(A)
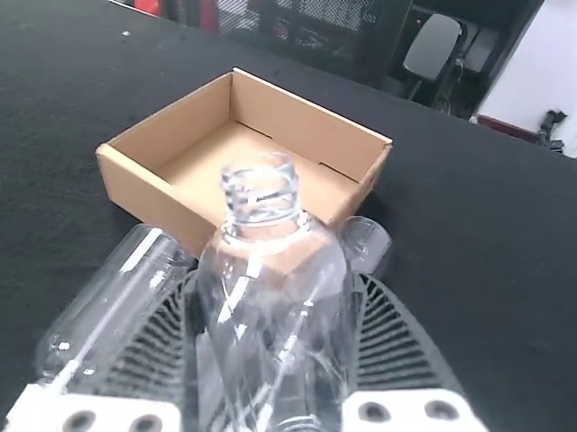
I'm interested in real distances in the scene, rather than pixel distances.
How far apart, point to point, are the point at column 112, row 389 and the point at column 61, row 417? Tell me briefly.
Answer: Around 1.0 cm, point to point.
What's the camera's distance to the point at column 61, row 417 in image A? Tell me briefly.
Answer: 7.4 cm or so.
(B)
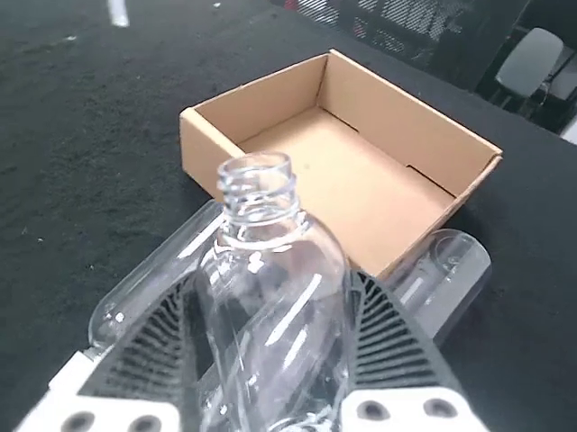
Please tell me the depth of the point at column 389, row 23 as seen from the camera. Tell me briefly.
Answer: Around 63.2 cm.
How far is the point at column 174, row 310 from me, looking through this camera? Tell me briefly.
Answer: It's roughly 10.5 cm from the lens.
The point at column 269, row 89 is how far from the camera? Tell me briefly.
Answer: Its depth is about 31.1 cm.
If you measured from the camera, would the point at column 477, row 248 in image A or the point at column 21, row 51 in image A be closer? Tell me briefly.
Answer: the point at column 477, row 248 in image A
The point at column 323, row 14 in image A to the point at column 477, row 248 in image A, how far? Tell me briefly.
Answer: Best guess: 47.9 cm.
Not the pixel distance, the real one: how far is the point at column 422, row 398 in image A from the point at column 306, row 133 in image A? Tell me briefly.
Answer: 30.2 cm or so.
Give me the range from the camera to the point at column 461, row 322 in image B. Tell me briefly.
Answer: 24.5 cm from the camera.
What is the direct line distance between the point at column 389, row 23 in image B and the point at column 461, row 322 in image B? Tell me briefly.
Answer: It comes to 52.9 cm.
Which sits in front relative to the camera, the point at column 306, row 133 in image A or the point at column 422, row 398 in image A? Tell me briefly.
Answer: the point at column 422, row 398 in image A
